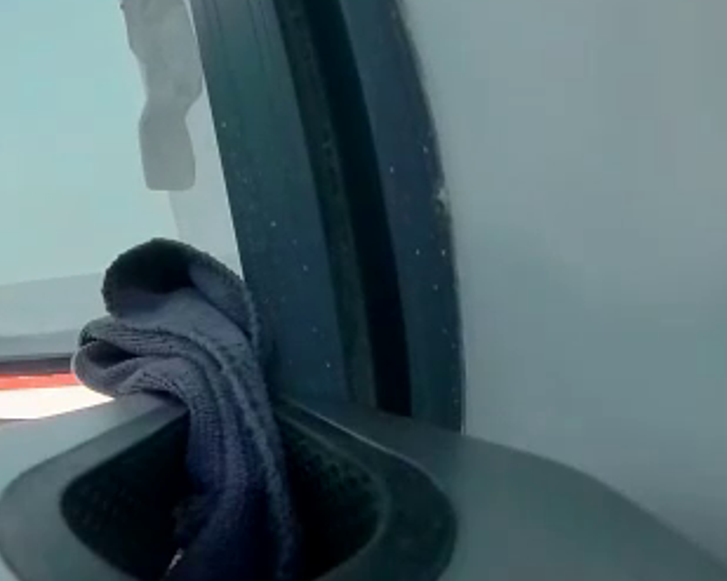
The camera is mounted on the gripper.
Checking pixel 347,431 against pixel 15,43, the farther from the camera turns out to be pixel 15,43.
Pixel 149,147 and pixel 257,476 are 190 millimetres apart.
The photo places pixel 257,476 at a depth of 91 millimetres.
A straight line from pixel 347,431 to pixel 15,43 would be 391 millimetres long.
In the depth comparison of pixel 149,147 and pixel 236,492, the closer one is pixel 236,492.
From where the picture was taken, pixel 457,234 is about 100 millimetres away.
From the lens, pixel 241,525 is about 91 millimetres away.
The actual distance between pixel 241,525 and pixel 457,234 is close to 101 millimetres.
